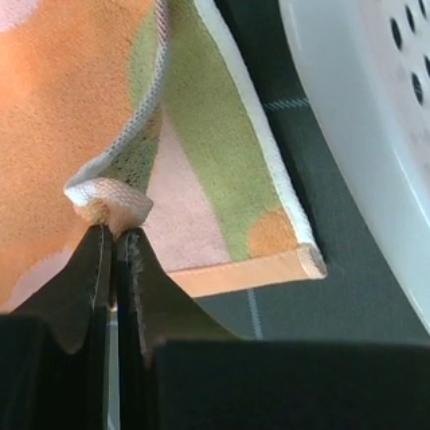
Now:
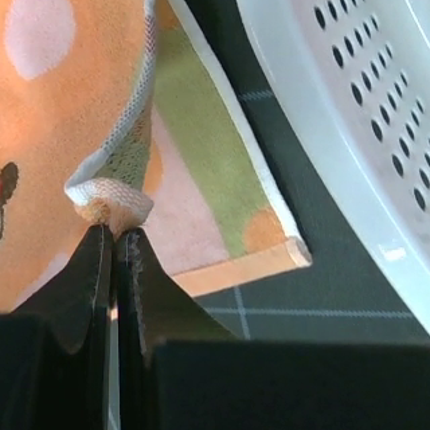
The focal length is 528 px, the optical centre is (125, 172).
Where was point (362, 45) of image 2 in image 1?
out of view
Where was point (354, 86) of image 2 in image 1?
out of view
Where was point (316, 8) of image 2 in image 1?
[392, 21]
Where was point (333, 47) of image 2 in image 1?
[412, 75]
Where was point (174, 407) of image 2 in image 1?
on the gripper
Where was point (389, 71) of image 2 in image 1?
out of view
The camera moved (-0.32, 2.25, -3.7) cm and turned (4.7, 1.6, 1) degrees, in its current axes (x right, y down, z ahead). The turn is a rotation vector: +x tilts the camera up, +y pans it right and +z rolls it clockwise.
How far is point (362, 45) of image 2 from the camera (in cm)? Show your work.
Match in image 1: out of view, so can't triangulate
Estimated depth ≈ 16.3 cm
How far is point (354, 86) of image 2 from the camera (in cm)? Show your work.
Match in image 1: out of view, so can't triangulate
Estimated depth ≈ 14.6 cm
